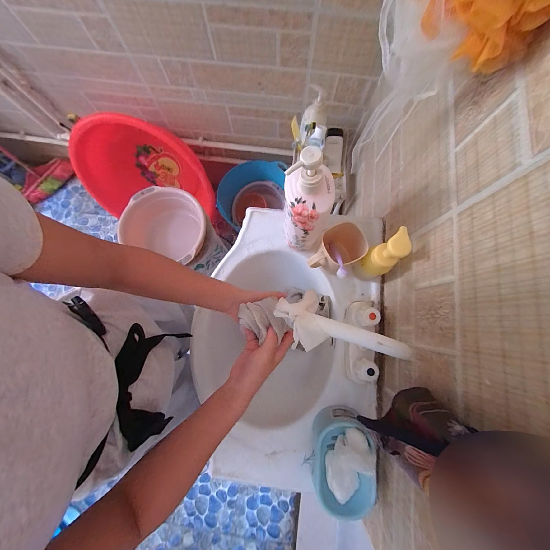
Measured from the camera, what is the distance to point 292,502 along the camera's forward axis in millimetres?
1121

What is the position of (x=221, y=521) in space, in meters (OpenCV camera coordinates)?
(-0.250, 1.150, 1.083)

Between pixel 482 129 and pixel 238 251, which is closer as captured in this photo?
pixel 482 129

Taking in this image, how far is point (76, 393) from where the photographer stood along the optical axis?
0.219m

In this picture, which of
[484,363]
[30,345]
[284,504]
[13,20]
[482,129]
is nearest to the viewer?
[30,345]

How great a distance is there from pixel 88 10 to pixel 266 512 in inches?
78.74

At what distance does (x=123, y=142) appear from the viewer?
3.620ft

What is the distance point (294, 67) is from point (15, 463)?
1027 millimetres

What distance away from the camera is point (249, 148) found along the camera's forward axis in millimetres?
1095

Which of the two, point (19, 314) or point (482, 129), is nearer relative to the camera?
point (19, 314)

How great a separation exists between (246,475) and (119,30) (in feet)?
4.122

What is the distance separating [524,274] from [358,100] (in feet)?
2.819

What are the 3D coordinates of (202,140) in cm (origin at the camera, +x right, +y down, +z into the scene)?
(-34.0, -63.5, 109.7)

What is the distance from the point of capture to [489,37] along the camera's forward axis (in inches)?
8.99

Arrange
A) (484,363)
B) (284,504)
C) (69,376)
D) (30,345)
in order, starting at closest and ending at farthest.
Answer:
(30,345), (69,376), (484,363), (284,504)

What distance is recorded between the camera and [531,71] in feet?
0.820

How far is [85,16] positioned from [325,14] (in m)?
0.693

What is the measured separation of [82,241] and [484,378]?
49.8 centimetres

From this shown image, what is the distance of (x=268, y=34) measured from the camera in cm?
67.9

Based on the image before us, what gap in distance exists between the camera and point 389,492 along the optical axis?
417 mm

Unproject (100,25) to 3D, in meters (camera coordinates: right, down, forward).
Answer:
(-0.525, -0.750, 0.697)

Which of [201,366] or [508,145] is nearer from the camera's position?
[508,145]

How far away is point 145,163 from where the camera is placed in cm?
118.0
